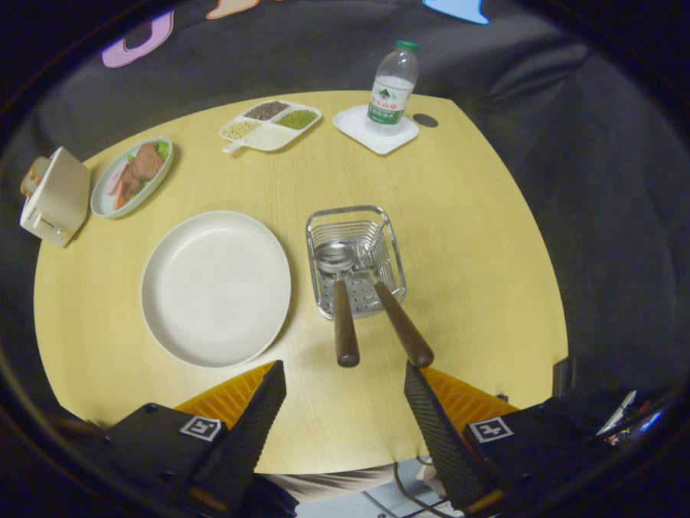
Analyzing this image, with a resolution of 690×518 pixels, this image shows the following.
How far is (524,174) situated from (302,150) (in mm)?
618

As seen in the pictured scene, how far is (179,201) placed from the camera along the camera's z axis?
1.062ft

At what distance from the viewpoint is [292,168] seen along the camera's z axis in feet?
1.187

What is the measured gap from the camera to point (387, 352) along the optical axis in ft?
0.897

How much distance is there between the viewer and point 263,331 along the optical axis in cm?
25.7

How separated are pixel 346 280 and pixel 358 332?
0.235 feet

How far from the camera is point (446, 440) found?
61 mm

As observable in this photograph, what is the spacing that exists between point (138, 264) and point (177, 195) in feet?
0.454

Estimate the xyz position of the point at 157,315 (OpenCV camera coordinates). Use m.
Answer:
(-0.240, 0.076, 0.246)

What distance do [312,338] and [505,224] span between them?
14.56 inches

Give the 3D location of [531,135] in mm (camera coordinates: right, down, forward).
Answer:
(537, -434, 495)

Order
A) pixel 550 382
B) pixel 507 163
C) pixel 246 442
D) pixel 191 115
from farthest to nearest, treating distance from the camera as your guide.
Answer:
pixel 507 163, pixel 191 115, pixel 550 382, pixel 246 442

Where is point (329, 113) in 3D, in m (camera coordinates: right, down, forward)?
(-0.034, -0.343, 0.431)

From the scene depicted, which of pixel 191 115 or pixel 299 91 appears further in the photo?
pixel 299 91

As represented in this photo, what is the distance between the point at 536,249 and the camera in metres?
0.354

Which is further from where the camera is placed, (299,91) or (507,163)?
(507,163)

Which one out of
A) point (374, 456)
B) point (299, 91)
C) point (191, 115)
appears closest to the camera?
point (374, 456)

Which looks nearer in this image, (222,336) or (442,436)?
(442,436)

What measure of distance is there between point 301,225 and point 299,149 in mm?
172

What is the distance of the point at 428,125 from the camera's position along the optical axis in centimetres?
44.5

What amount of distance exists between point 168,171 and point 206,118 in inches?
7.40

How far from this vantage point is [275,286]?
28.0 centimetres

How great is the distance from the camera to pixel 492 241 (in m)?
0.347
